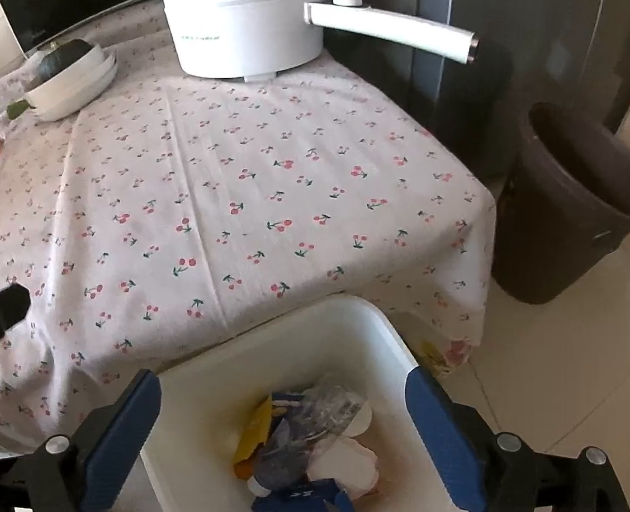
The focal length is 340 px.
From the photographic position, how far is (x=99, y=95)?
442 mm

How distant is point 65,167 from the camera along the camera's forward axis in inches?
12.96

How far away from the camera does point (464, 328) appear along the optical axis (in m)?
0.336

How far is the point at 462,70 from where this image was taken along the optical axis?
1.388 feet

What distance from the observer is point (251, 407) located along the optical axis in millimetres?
379

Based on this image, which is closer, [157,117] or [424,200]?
[424,200]

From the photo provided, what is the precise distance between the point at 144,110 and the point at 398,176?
0.335 m

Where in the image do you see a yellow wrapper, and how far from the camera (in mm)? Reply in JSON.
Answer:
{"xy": [254, 428], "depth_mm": 361}

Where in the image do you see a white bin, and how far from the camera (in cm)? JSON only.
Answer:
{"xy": [402, 353], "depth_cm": 25.5}

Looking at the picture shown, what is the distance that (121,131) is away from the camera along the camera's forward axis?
14.34 inches

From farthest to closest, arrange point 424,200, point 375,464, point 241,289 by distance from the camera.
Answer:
point 375,464, point 424,200, point 241,289

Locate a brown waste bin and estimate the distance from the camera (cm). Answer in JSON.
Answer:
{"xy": [574, 203], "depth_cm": 34.2}

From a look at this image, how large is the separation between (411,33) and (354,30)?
73mm

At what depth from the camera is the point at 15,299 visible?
0.107 metres

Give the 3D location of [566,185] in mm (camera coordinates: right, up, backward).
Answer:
(314, 93, -339)

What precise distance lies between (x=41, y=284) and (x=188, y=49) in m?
0.341

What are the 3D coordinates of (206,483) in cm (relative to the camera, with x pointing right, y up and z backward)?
(-10.8, -23.3, -28.5)

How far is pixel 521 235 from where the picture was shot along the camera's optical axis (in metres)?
0.480

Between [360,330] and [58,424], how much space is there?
0.281 metres

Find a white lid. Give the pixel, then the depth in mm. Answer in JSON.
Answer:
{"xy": [340, 466], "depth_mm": 350}

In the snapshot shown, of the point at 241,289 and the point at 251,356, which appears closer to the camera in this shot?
the point at 241,289
